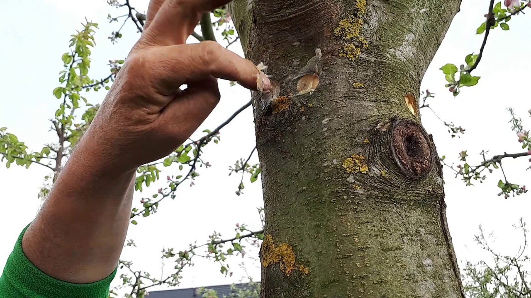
width of the tree knot at (410, 148)? about 2.7 cm
Would you say the yellow lichen patch at (280, 256) is wider than 5 cm? Answer yes or no. no
Need to know how long the yellow lichen patch at (280, 256) is before moving on. about 3.9 cm
Let me know the length of the tree knot at (410, 148). about 4.4 cm
